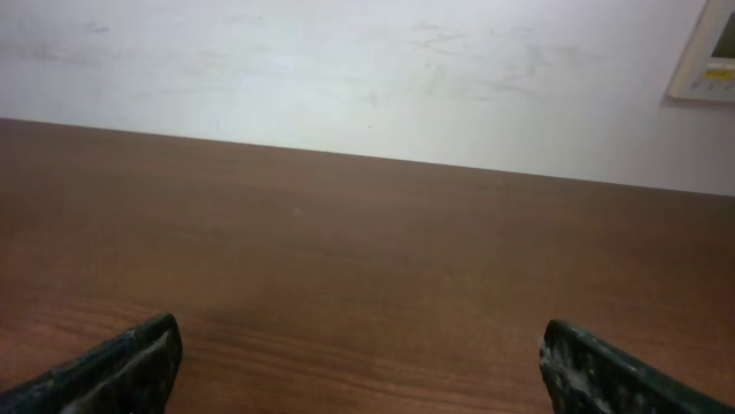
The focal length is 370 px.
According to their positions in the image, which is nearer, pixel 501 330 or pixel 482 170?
pixel 501 330

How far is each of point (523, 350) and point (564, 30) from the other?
43.0 centimetres

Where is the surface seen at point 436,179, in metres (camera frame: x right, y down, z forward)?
(0.111, -0.039, 0.573)

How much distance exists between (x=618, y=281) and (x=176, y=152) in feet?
2.10

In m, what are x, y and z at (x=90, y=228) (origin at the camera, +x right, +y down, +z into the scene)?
(-0.311, 0.026, 0.419)

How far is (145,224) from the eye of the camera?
1.414 ft

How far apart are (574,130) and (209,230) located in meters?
0.54

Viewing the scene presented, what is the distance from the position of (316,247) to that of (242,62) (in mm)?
356

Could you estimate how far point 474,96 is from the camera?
0.56 metres

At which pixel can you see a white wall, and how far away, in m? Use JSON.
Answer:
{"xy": [343, 69], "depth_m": 0.572}

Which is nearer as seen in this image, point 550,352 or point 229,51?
point 550,352

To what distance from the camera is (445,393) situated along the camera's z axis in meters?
0.27

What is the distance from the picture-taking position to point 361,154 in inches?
25.10

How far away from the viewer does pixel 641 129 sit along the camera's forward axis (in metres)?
0.55

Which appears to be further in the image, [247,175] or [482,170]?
[482,170]

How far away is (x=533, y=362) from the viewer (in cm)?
29.4

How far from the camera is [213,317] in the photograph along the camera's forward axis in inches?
12.48

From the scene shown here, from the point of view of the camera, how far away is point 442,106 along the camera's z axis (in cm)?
57.6
